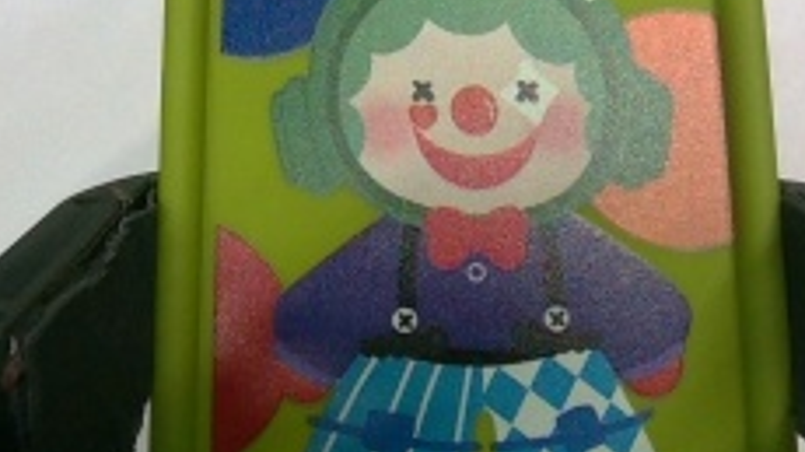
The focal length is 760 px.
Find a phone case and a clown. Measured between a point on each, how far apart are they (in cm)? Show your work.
Phone case: pixel (470, 432), depth: about 7.5 cm
Clown: pixel (477, 106), depth: about 8.0 cm
Gap across the image: about 3.3 cm
Depth gap = 8.0 - 7.5 = 0.5 cm
Total distance = sqrt(gap across the image^2 + depth gap^2) = sqrt(3.3^2 + 0.5^2) = 3.3 cm
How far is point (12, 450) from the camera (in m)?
0.06
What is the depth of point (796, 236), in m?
0.08
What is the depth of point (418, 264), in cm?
7.8
